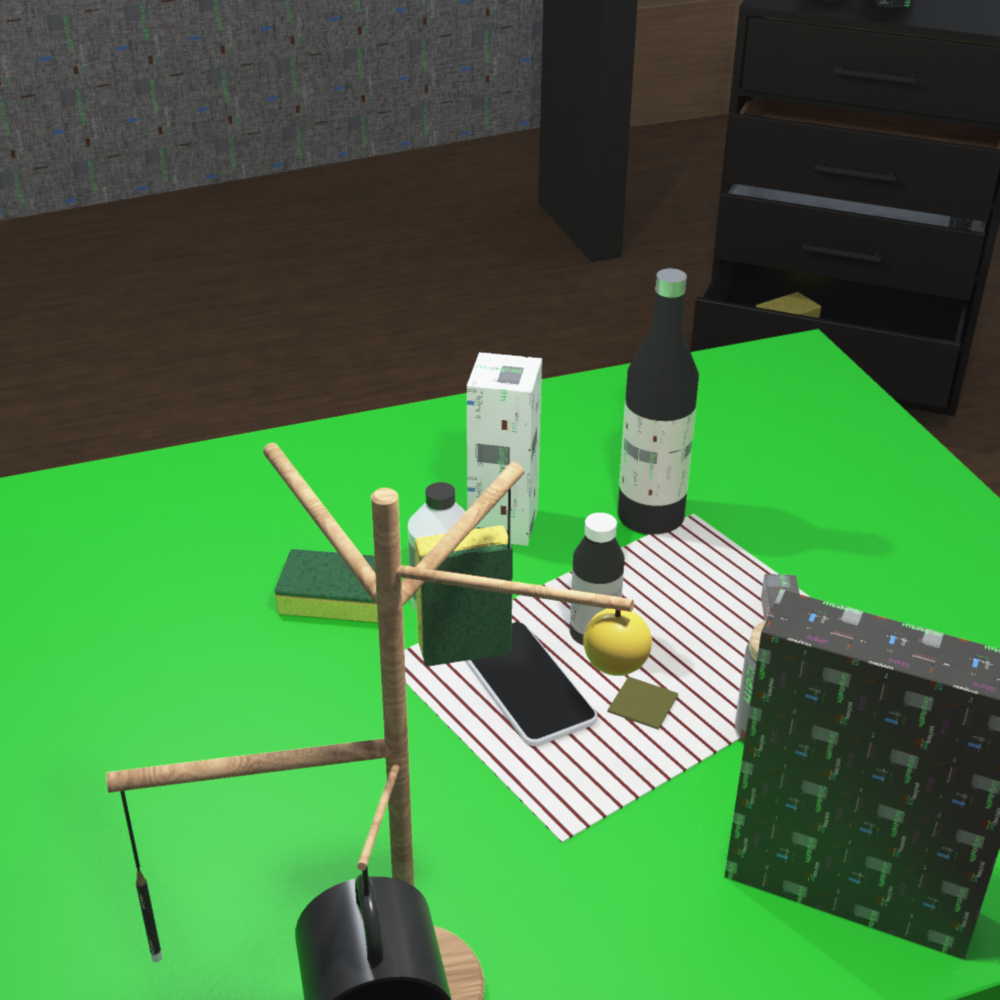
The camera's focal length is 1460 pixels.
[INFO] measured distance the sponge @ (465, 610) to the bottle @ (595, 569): 0.41m
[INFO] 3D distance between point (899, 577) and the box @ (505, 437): 0.45m
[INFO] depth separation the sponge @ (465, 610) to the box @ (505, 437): 0.51m
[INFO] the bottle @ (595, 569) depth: 1.41m
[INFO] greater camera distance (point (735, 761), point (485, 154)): point (485, 154)
